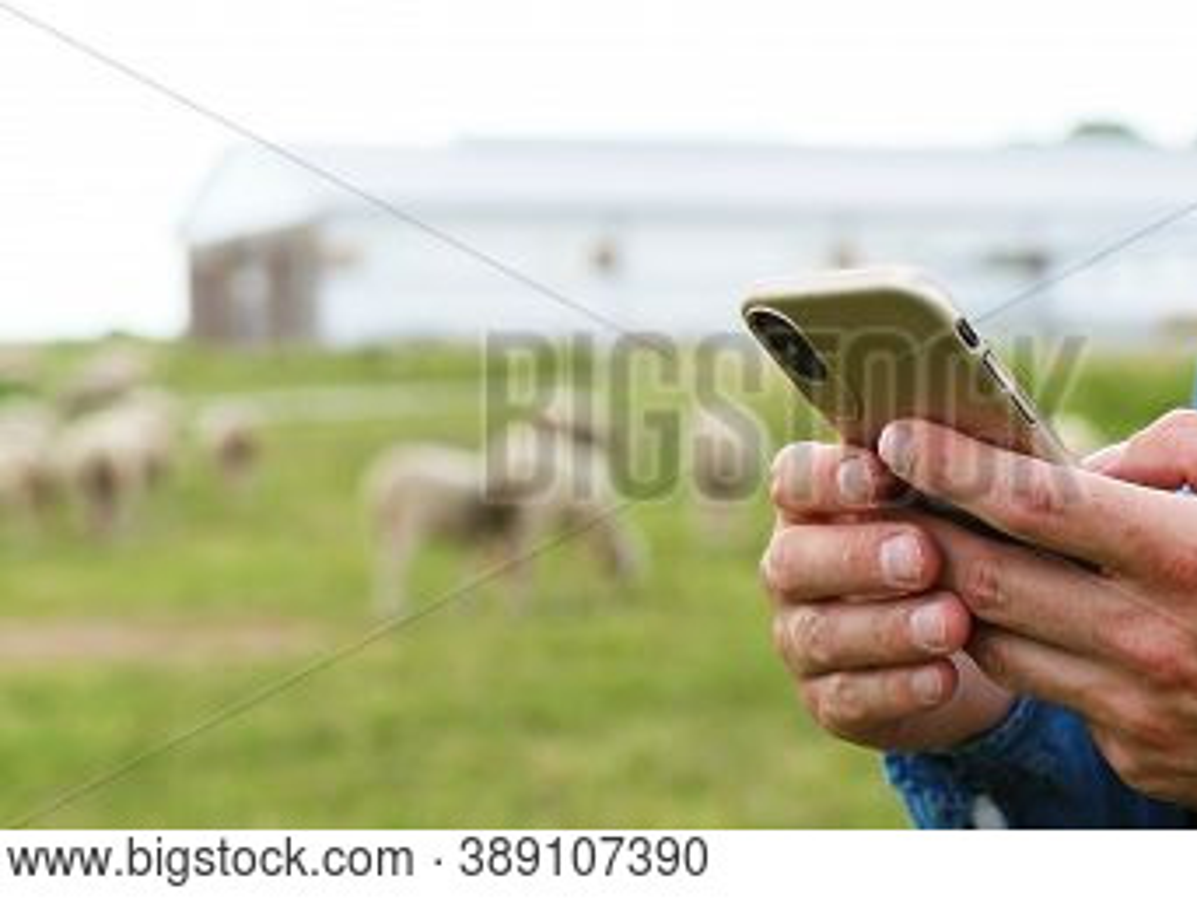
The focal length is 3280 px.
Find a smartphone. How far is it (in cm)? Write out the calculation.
Pixel: (894, 358)
Edges: (750, 292), (1072, 457)
Apparent size = √((1072 - 750)² + (457 - 292)²) = 362 px
Real size ≈ 11.0 cm
Distance = focal length · real size / apparent size = 3280 · 11.0 / 362 = 99.7 cm
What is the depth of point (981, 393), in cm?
100.1
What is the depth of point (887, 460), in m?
1.039
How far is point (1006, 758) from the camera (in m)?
1.228
